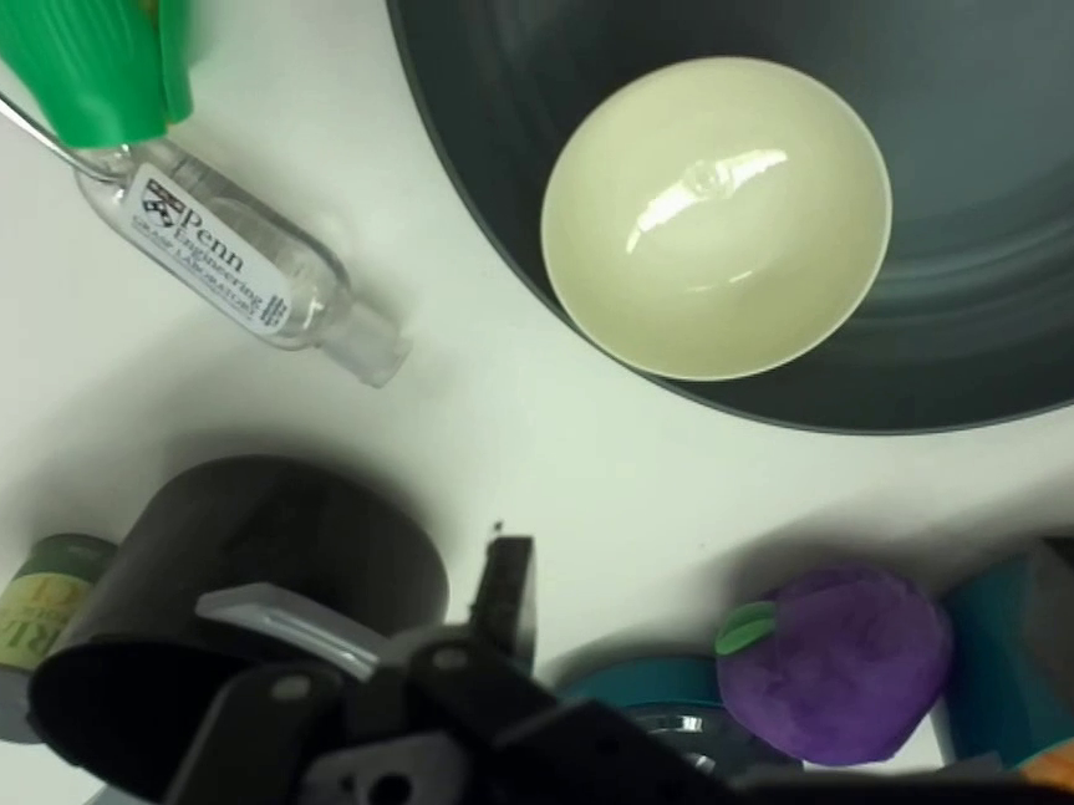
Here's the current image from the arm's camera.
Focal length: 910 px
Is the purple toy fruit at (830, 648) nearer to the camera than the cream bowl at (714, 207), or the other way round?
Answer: Comparing how far the cream bowl at (714, 207) and the purple toy fruit at (830, 648) are from the camera, the nearer is the cream bowl.
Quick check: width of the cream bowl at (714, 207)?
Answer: To grasp the cream bowl at (714, 207), the gripper must open about 8.2 cm.
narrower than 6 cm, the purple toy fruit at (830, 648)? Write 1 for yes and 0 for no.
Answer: 0
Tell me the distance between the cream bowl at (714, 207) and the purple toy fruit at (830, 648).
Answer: In the real scene, the cream bowl at (714, 207) and the purple toy fruit at (830, 648) are separated by 17.3 cm, point to point.
